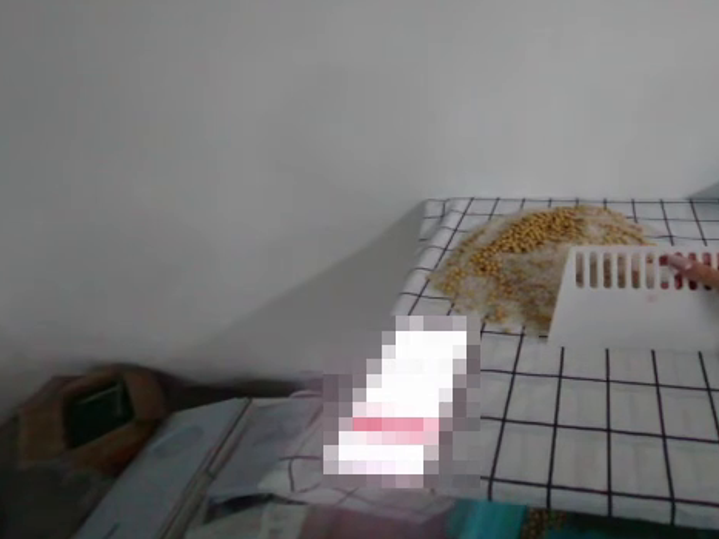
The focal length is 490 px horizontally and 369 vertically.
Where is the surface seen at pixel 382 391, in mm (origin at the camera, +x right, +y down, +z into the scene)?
(24, 125, 441)

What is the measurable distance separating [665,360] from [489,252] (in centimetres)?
22.2

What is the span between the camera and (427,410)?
0.438 m

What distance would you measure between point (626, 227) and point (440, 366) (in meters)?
0.300

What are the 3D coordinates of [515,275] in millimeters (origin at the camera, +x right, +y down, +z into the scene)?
(154, 13, 489)

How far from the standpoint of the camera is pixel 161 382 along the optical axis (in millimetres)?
1453

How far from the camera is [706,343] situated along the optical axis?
1.237 feet

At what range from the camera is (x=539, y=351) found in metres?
0.433

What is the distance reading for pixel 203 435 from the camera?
1257 mm

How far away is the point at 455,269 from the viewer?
1.754ft

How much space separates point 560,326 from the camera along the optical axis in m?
0.428

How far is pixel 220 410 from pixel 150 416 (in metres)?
0.162

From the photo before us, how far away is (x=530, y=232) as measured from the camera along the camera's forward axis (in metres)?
0.542

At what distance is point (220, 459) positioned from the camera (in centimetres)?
119.4

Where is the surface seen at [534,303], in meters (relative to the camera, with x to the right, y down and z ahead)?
(0.165, 0.047, 0.464)
